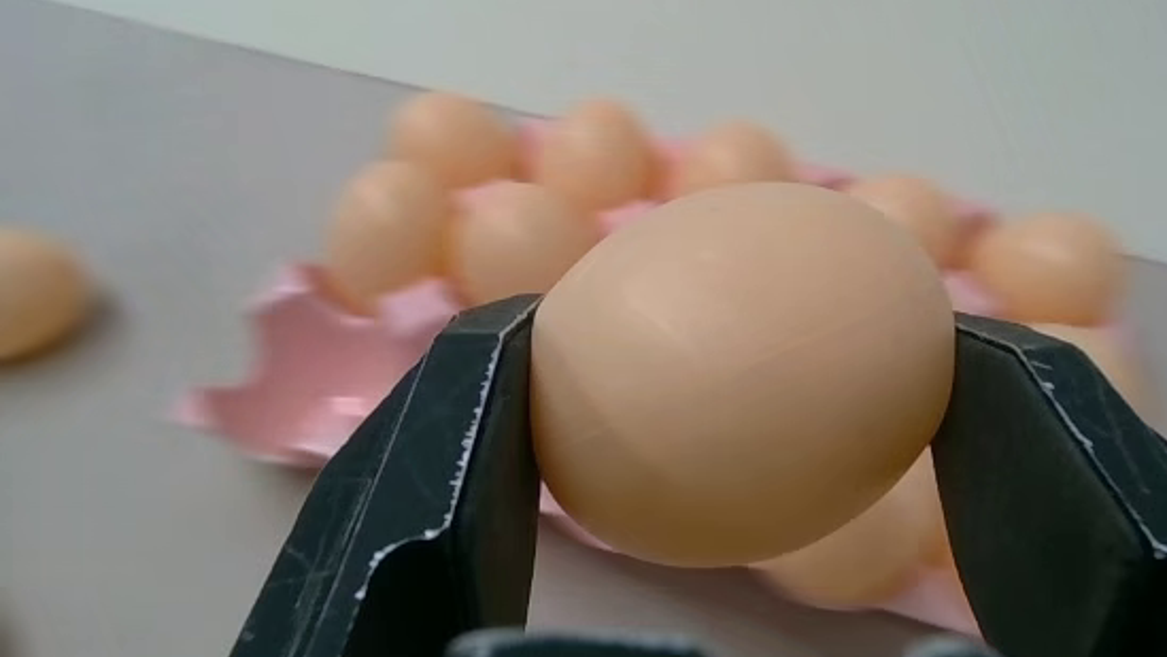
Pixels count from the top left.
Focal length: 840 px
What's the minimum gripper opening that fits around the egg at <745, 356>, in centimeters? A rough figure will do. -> ~4 cm
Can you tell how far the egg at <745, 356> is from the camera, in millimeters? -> ~79 mm
